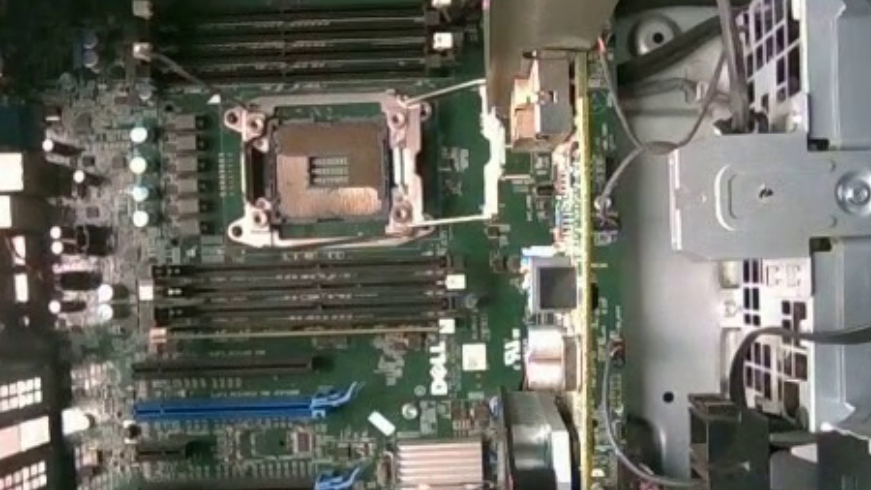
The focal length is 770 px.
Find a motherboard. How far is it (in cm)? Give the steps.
Location: (314, 258)
Edges: (57, 331), (614, 246)
Size in the image = √((614 - 57)² + (331 - 246)²) = 563 px
Actual size ≈ 28.3 cm
Depth = focal length × actual size / size in the image = 770 × 28.3 / 563 = 38.7 cm
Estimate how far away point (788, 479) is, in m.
0.308
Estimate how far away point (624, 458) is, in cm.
37.0
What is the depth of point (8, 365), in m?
0.349
